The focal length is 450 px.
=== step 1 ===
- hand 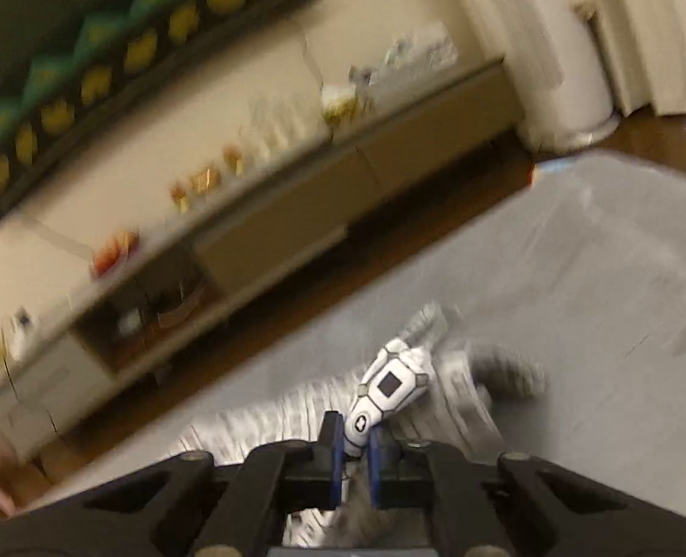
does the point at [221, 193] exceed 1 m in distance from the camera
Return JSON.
{"answer": true}
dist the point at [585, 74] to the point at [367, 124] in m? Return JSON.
{"answer_m": 0.81}
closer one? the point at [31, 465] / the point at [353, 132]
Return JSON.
{"answer": "point at [353, 132]"}
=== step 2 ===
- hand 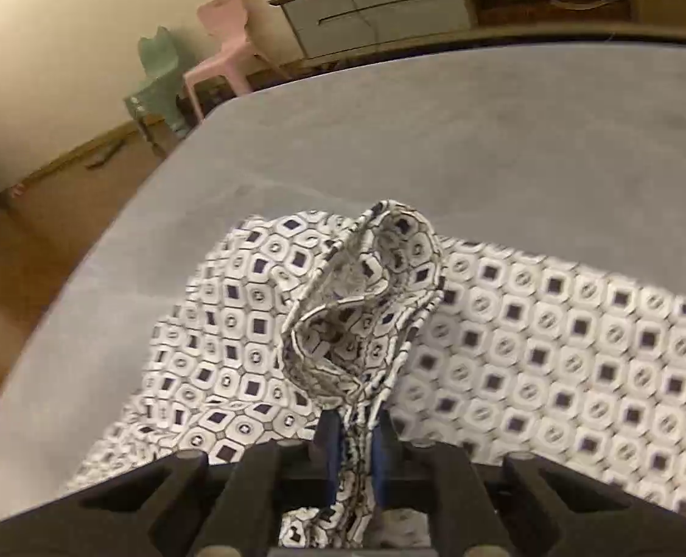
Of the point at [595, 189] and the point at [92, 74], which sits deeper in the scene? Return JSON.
{"answer": "point at [92, 74]"}
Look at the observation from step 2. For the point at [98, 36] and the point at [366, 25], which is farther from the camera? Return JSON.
{"answer": "point at [98, 36]"}
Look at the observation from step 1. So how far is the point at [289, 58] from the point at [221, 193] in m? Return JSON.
{"answer_m": 0.57}
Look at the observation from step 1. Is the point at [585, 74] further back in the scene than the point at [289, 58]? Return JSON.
{"answer": false}
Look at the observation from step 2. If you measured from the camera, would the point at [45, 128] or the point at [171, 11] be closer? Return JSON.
{"answer": "point at [171, 11]"}
